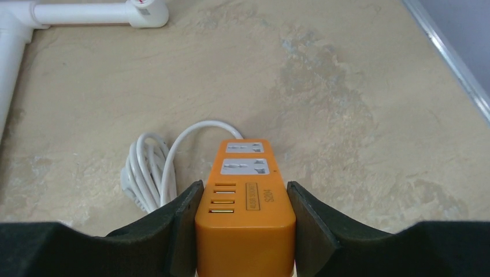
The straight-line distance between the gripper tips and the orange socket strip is 4.2 centimetres.
